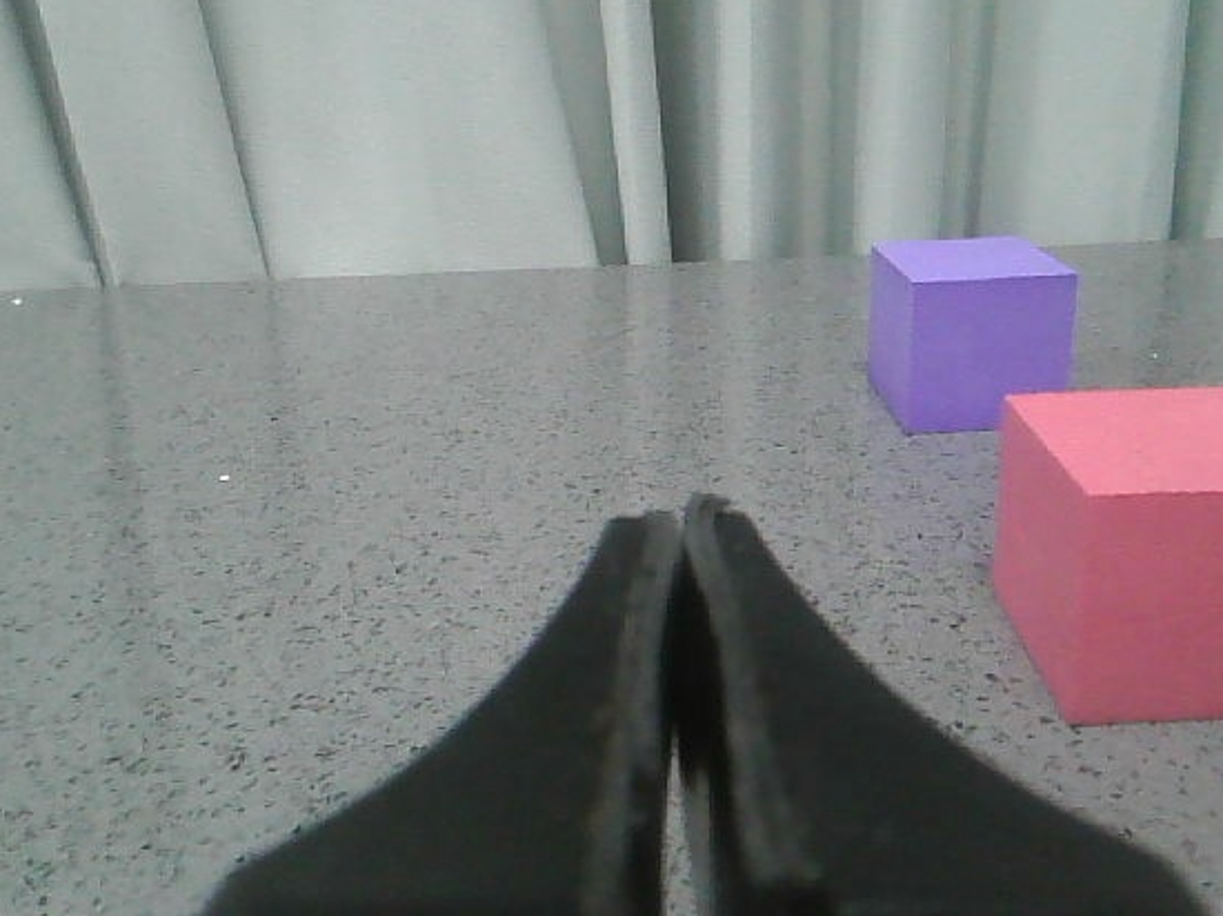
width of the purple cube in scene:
8 cm
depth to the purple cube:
39 cm
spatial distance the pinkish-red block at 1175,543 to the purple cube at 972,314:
17 cm
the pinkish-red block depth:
24 cm
